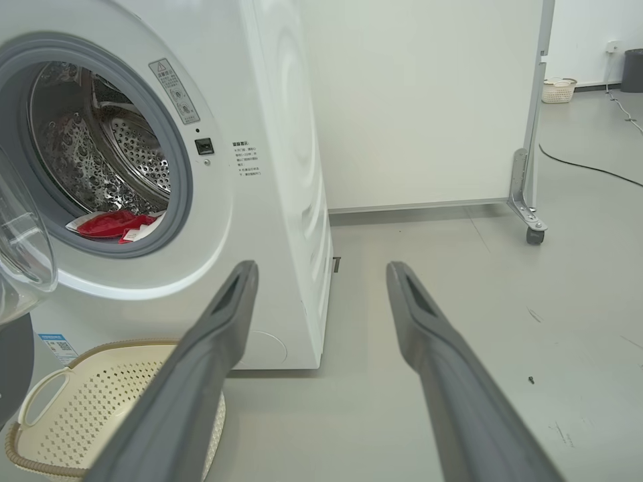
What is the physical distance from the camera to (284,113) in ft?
1.65

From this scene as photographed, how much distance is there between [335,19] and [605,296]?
0.91m

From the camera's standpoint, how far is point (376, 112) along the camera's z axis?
96.4cm

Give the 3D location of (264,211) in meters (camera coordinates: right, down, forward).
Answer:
(-0.082, -0.041, 0.470)

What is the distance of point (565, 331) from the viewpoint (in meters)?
0.68

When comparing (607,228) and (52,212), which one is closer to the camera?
(52,212)

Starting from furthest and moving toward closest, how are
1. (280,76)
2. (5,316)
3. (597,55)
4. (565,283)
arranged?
(597,55) → (565,283) → (280,76) → (5,316)

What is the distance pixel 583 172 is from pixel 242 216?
1467mm

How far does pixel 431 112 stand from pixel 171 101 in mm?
746

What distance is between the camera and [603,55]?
2.48 metres

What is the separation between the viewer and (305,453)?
51.8 cm

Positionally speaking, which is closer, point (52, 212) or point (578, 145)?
point (52, 212)

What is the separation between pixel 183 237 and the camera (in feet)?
1.70

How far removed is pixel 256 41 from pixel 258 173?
0.485 feet

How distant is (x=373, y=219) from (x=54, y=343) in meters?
0.99

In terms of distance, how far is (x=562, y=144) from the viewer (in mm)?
1662

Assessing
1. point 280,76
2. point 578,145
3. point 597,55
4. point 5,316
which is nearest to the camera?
point 5,316

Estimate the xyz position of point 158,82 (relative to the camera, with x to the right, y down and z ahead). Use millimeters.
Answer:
(-202, -195, 414)

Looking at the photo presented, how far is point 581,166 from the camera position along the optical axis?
141.7cm

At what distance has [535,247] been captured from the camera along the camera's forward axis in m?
0.96

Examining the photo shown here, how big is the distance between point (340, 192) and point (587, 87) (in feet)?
8.73

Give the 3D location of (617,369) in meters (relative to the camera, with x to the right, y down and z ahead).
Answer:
(0.534, 0.231, 0.590)

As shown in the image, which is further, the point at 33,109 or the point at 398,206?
the point at 398,206
